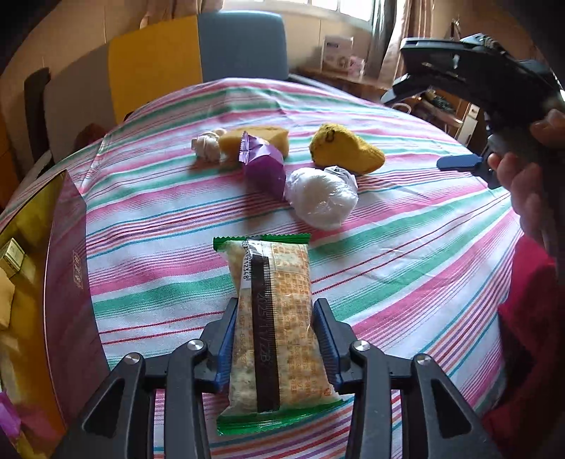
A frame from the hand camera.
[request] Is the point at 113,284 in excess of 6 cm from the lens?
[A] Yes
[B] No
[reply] [A] Yes
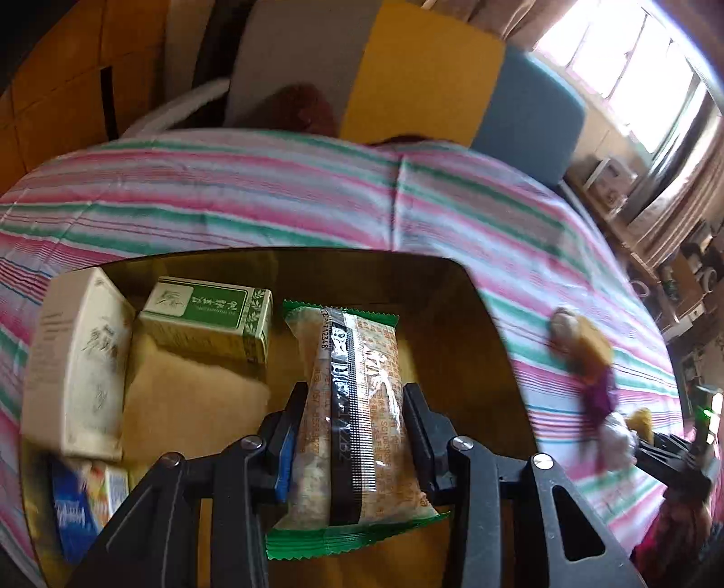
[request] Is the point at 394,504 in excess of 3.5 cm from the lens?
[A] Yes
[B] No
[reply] [A] Yes
